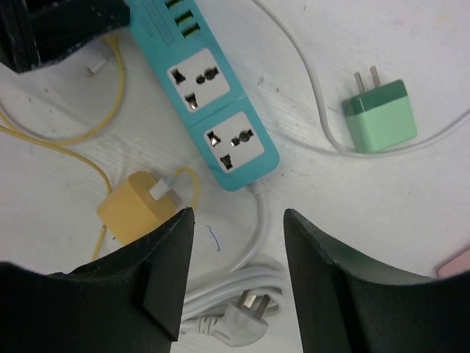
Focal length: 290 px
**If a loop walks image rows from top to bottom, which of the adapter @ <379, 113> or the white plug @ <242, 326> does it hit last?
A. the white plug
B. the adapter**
A

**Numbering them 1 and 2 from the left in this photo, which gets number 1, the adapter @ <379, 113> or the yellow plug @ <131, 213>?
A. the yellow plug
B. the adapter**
A

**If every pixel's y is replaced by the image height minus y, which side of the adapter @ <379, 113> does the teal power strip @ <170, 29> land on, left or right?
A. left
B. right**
A

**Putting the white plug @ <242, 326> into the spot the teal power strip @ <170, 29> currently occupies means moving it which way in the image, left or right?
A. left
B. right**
A

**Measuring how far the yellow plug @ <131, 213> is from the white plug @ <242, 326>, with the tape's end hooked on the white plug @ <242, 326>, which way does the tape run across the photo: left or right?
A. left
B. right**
A

